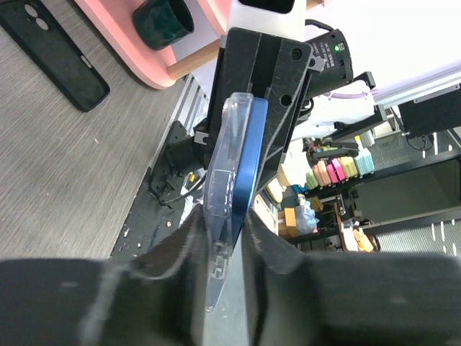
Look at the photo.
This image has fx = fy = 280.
How far are you from the phone case located at (27, 21)? Measure from the fingertips. (in centimeters) approx 39.1 cm
